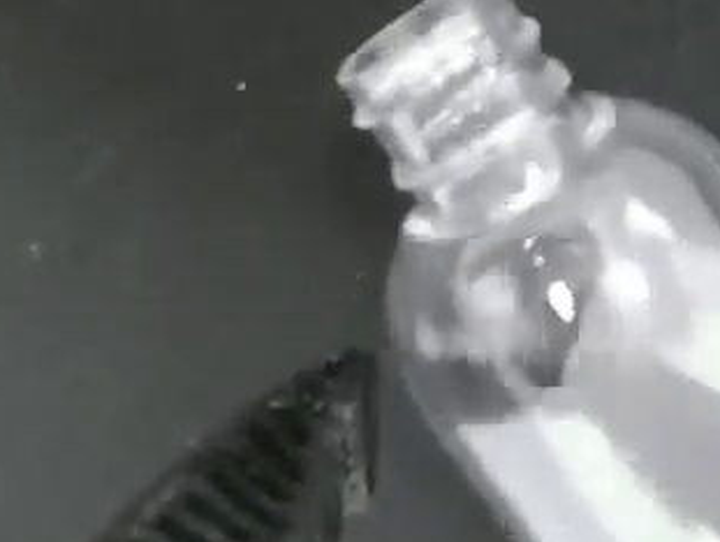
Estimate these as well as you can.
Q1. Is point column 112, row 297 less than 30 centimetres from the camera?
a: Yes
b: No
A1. a: Yes

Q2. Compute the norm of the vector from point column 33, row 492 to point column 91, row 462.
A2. 1.1 centimetres

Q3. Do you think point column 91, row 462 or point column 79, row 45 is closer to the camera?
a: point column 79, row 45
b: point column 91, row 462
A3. a: point column 79, row 45

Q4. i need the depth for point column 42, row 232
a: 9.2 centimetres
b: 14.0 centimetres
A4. b: 14.0 centimetres

